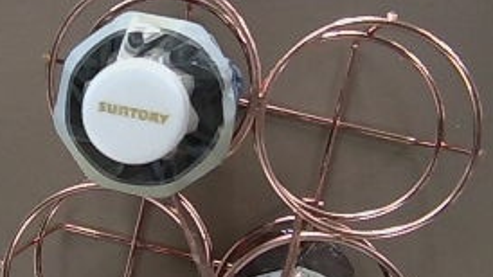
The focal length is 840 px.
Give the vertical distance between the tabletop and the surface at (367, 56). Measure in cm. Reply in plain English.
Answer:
Its height is 0.0 cm.
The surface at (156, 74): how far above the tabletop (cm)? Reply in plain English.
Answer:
Its height is 21.5 cm.
